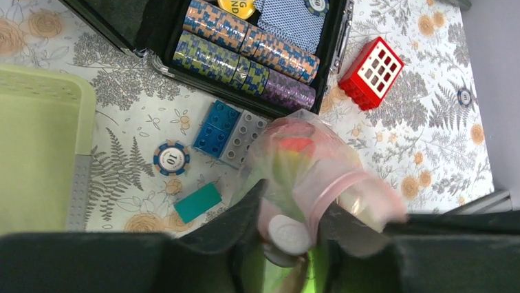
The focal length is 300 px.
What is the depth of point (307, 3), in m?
0.408
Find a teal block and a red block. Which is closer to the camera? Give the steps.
Teal block: at (203, 198), depth: about 35.0 cm
Red block: at (369, 78), depth: about 44.0 cm
Comparison: 35.0 < 44.0
Closer to the camera: teal block
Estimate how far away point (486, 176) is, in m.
0.596
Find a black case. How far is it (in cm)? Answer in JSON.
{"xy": [132, 10], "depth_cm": 28.7}
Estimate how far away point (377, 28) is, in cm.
49.9
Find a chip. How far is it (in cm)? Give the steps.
Location: (170, 154)
Edge pixels: (171, 141), (171, 175)
Apparent span = 175 - 141 = 34 px
Actual span: about 3.9 cm
Distance from the camera = focal length * actual span / apparent span = 300 * 3.9 / 34 = 34.4 cm
